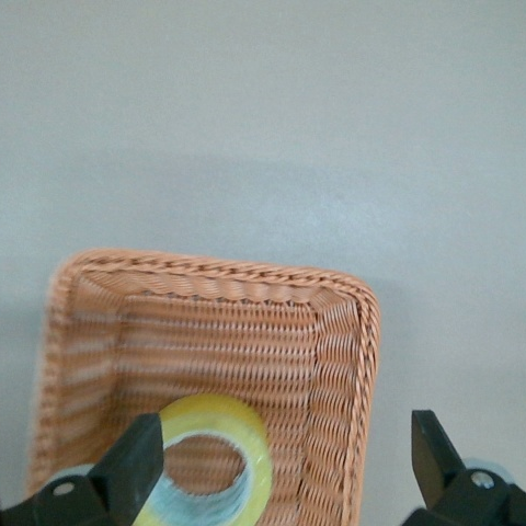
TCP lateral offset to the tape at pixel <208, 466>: Left by 8.0 cm.
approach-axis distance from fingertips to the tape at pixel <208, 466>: 19.1 cm.
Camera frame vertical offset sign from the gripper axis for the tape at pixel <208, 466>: Down.
